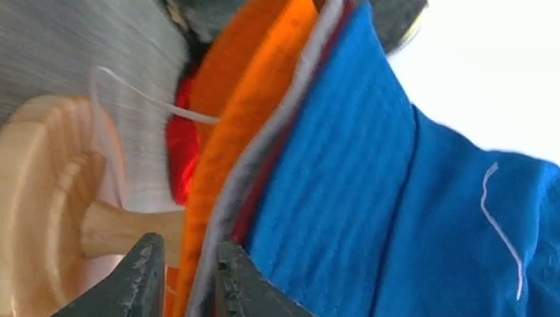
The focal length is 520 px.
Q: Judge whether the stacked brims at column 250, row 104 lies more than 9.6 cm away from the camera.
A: yes
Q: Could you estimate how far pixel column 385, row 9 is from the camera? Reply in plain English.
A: It's roughly 52.5 cm from the lens.
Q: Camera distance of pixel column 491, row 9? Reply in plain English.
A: Roughly 90.4 cm.
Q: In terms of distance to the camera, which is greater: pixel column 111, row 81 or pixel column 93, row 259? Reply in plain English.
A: Pixel column 111, row 81.
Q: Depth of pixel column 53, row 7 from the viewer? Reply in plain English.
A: I'd estimate 28.1 cm.
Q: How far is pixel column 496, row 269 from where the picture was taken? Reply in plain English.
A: The depth is 20.9 cm.
